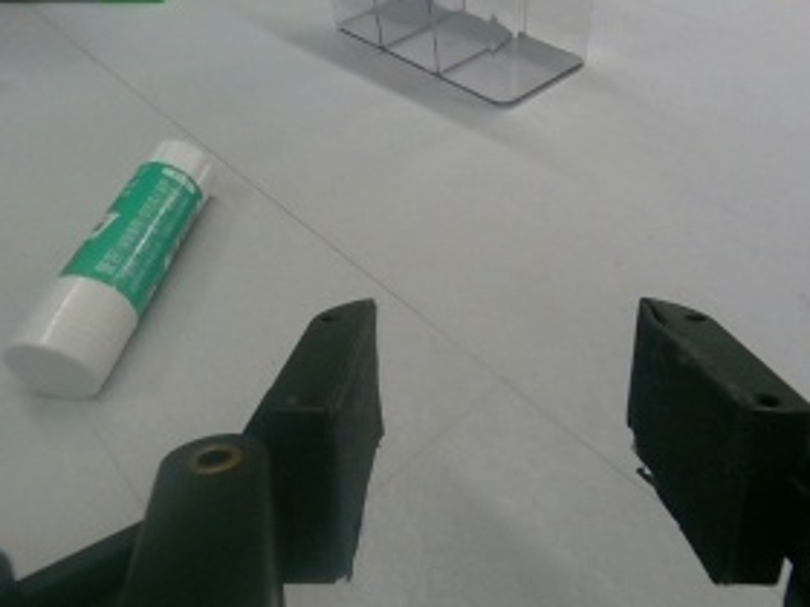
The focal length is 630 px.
[request] What's the physical length of the glue stick at pixel column 62, row 354?
[reply] About 3.9 in.
[request] In the real world, how wide is the glue stick at pixel column 62, row 354?
[reply] About 0.9 in.
